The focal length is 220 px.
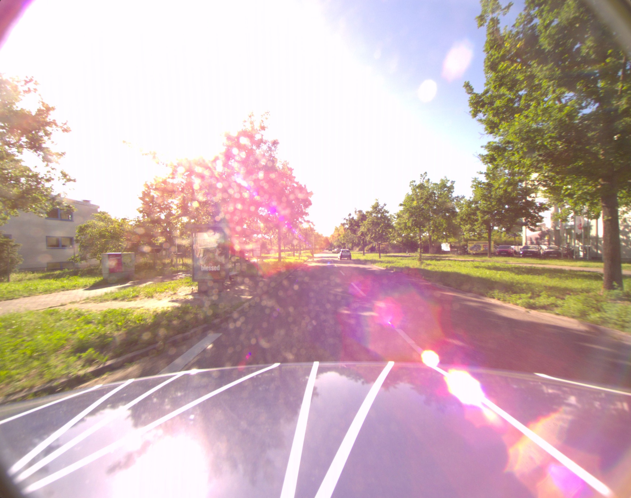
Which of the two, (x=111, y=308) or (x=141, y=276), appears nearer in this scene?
(x=111, y=308)

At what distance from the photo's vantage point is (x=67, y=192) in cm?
958

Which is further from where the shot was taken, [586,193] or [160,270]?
[160,270]

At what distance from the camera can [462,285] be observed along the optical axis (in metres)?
9.21

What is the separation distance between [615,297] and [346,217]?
37327 millimetres

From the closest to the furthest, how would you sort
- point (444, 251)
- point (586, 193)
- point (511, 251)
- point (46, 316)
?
point (46, 316) < point (586, 193) < point (511, 251) < point (444, 251)

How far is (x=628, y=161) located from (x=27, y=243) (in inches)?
1397

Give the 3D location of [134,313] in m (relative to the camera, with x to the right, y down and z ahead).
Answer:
(-4.88, 1.65, 5.92)

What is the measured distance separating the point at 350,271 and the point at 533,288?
31.7 ft

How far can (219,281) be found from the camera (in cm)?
790

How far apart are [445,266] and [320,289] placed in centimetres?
1191

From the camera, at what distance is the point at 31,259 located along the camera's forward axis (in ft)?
64.1

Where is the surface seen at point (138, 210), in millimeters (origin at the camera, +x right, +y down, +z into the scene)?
(-18690, -4290, 23288)

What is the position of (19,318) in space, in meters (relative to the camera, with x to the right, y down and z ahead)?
(-6.97, 1.57, 5.20)

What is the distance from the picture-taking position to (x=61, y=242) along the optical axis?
21.5 meters

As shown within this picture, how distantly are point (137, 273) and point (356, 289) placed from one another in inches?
573

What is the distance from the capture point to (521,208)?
891 inches

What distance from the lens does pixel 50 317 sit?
5370 mm

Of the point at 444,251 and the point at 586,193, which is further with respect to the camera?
the point at 444,251

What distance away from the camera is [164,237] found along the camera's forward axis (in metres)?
23.6

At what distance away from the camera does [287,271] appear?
1572cm

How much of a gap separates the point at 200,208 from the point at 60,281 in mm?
7675

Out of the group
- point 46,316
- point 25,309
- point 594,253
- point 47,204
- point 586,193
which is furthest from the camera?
point 594,253
